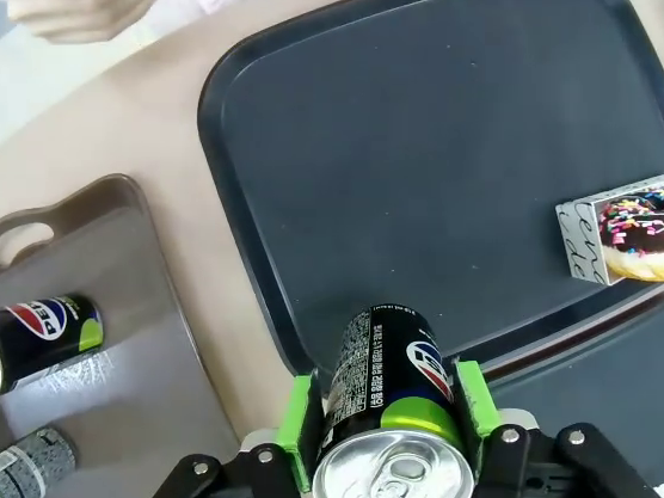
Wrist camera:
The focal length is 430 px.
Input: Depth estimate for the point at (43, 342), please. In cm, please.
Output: 22.6
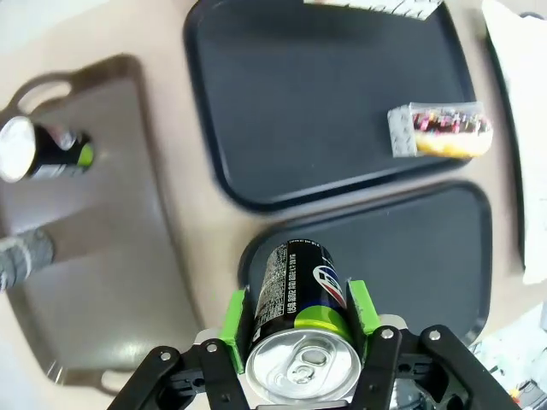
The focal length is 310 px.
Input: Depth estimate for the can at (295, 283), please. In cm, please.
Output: 13.7
